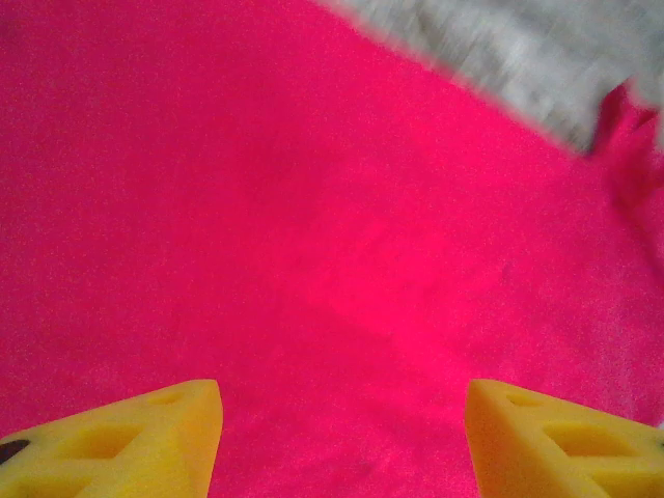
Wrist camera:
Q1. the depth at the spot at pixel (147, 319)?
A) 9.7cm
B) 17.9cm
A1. B

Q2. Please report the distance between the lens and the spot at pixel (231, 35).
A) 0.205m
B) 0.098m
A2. A

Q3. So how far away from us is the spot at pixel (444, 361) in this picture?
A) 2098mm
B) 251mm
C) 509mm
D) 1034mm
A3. B

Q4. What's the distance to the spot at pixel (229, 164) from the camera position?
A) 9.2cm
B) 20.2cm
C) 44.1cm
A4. B

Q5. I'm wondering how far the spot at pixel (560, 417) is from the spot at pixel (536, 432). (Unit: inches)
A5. 0.3in.

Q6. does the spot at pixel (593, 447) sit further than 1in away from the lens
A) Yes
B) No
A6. A

